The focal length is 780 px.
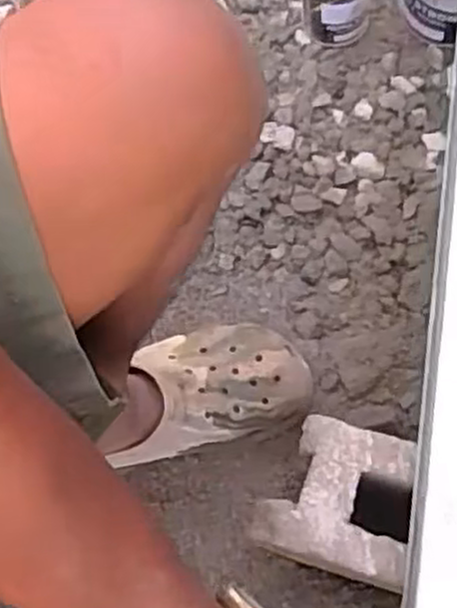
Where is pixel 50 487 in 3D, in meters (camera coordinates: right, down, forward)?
(-0.072, 0.075, 0.320)

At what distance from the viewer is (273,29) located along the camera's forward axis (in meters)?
0.872

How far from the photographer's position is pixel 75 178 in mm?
352

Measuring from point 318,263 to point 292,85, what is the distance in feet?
0.669

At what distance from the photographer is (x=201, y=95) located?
1.169ft

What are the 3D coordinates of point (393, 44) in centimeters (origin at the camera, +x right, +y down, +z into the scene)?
(18.3, -28.5, 84.9)

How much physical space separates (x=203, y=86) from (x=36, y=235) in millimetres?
103

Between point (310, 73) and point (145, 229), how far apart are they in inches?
21.22

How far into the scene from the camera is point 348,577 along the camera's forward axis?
67.9 centimetres

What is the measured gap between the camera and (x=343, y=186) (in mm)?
814

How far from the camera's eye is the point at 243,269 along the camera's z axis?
0.808 m

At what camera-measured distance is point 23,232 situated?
0.365 meters

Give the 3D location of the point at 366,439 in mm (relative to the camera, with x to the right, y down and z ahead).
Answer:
(99, 96, 544)

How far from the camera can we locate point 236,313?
0.796 metres

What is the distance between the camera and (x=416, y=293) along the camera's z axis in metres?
0.778
